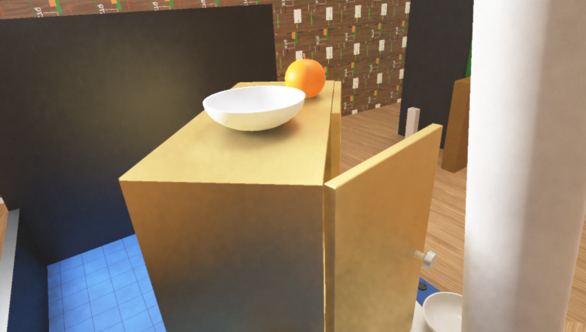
Operator: Is the spot at column 131, row 163 more than 50 centimeters from where the picture was taken?
Robot: Yes.
Operator: Which is nearer to us in this shot, the bowl at column 254, row 103 or the spot at column 333, row 324? Tell me briefly.
Robot: The spot at column 333, row 324 is closer.
Operator: Estimate the true distance between the bowl at column 254, row 103 and the spot at column 131, row 163. Use centimetres. Tell me briefly.
Robot: Looks like 47.9 centimeters.
Operator: Give me the depth of the spot at column 417, row 306. Use centimetres. Tell me briefly.
Robot: 65.8 centimeters from the camera.
Operator: How much more distant from the viewpoint is the spot at column 171, row 137 than the spot at column 526, row 135? Use centimetres. Tell me briefly.
Robot: The spot at column 171, row 137 sits 23.1 centimeters further back.
